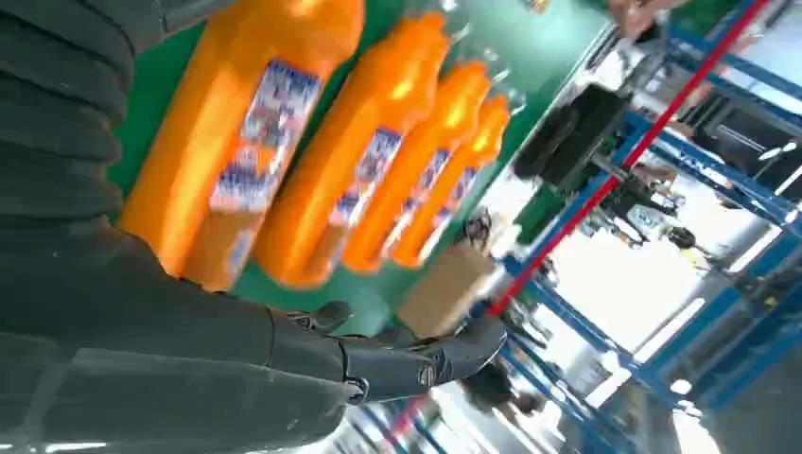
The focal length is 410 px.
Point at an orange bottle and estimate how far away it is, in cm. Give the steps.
Pixel: (435, 137)
Edges: (355, 270), (485, 62)
Span in pixels = √((485 − 355)² + (270 − 62)²) = 245 px
True span ≈ 28.0 cm
Distance = focal length × true span / span in pixels = 410 × 28.0 / 245 = 46.9 cm
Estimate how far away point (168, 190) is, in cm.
25.8
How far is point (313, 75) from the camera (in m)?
0.254
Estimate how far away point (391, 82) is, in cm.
33.4
